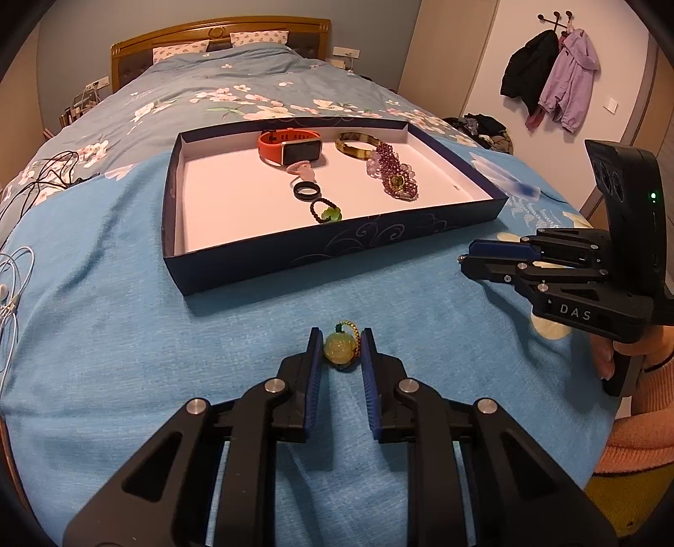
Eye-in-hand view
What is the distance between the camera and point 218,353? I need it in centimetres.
11.4
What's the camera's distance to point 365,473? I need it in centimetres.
8.9
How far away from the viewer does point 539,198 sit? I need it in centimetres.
33.7
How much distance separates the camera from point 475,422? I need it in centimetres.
6.1
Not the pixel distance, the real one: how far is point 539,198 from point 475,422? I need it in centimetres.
44.4
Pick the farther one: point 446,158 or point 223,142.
point 446,158
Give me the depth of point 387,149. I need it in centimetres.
23.7
